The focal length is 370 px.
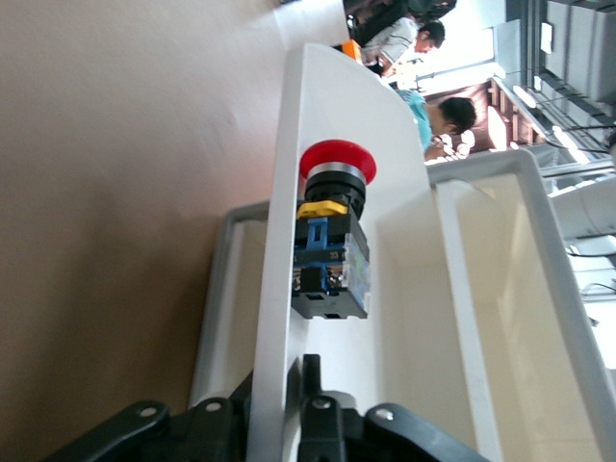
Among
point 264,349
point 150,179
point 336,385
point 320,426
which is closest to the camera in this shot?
point 320,426

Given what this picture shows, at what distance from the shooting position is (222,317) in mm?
337

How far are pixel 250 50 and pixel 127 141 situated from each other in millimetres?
303

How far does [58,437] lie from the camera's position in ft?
0.660

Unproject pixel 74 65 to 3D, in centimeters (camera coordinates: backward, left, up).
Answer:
(-24.4, 15.6, 11.2)

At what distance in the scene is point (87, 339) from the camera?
8.87 inches

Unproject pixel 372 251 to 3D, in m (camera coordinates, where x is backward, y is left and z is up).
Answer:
(-0.300, -0.049, -0.013)

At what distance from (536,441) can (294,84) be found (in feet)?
0.968

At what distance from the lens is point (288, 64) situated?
0.202 m

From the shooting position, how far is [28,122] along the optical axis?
0.210 metres

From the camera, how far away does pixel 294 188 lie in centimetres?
15.9

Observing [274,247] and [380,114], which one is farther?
[380,114]

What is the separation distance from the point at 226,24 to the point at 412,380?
0.448 meters

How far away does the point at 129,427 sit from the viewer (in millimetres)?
105

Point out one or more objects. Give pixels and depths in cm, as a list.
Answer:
- button (331, 241): 16.0 cm

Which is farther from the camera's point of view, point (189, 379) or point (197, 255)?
point (197, 255)

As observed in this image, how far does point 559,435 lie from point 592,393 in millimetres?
46

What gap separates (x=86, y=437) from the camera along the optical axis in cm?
10.2
